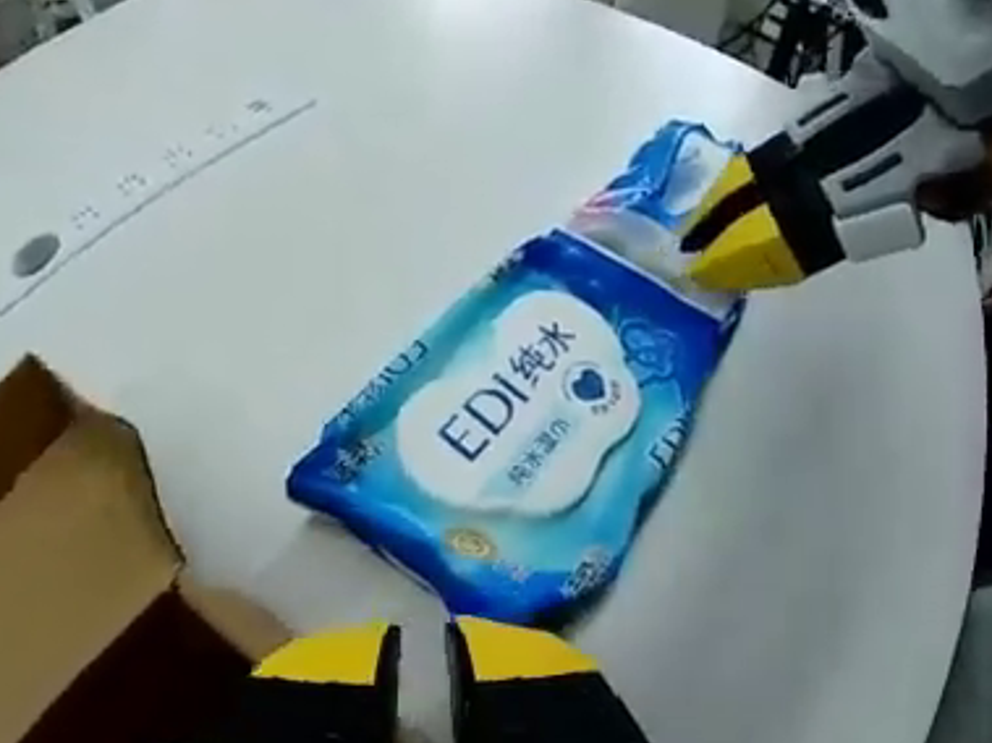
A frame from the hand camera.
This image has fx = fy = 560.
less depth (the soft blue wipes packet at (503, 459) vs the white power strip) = soft blue wipes packet
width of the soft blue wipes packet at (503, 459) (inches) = 4.3
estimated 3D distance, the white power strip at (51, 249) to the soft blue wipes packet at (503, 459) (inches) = 13.1
